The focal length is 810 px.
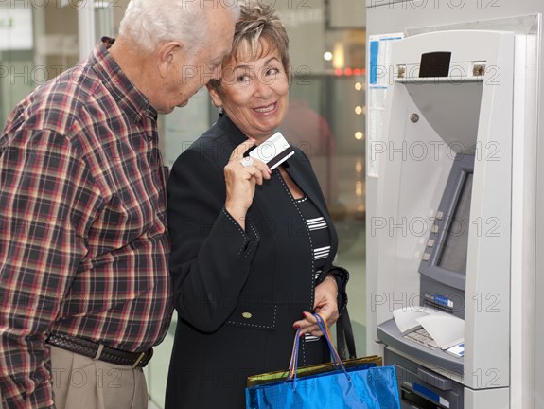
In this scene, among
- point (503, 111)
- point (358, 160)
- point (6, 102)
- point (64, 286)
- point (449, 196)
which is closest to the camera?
point (64, 286)

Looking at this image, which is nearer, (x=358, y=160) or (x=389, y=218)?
(x=389, y=218)

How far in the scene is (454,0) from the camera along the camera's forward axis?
7.47ft

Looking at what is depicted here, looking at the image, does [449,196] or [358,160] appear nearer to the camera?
[449,196]

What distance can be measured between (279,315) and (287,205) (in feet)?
0.93

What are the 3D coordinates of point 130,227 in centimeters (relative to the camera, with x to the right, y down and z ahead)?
(-30, 5, 171)

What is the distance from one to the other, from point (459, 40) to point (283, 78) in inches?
18.7

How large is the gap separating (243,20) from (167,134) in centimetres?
214

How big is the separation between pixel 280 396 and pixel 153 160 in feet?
2.02

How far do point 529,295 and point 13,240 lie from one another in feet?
4.29

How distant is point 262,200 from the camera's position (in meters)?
2.06

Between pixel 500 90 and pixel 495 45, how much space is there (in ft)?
0.37

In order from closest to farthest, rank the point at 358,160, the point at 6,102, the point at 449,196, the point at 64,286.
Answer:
the point at 64,286
the point at 449,196
the point at 358,160
the point at 6,102

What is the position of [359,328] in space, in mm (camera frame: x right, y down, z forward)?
(355, 507, 3310)

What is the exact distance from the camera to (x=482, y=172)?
206 centimetres

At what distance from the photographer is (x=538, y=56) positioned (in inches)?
79.5

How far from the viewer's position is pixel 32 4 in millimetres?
5159

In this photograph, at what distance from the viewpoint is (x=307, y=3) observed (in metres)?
3.41

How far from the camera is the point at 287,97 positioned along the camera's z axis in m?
2.22

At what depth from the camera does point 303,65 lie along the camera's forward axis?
3.45m

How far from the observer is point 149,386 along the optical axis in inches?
184

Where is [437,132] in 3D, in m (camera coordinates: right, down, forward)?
(0.50, -0.22, 2.44)

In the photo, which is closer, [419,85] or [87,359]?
[87,359]
